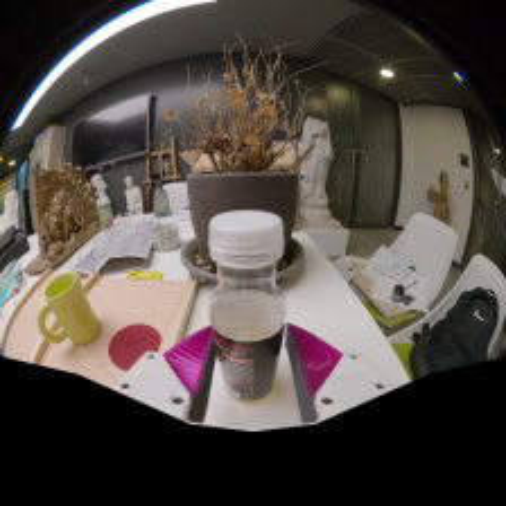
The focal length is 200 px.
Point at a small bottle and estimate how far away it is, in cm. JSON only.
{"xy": [247, 306], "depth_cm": 9.8}
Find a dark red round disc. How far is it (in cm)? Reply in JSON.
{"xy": [129, 344], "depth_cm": 21.6}
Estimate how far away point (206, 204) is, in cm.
31.5
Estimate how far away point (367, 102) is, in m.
2.085
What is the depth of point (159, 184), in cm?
77.7
